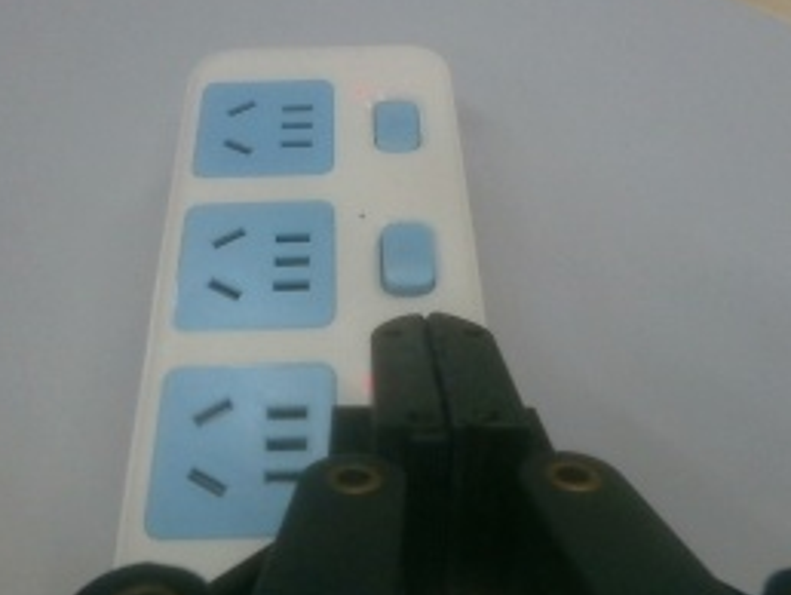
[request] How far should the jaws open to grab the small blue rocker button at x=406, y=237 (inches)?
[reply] Looks like 0.4 inches.
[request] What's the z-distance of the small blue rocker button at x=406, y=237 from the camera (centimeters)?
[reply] Looks like 15.0 centimeters.
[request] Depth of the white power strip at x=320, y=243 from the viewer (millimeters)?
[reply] Approximately 150 millimeters.
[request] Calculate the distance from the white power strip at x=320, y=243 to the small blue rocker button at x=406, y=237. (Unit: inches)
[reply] They're about 0.8 inches apart.
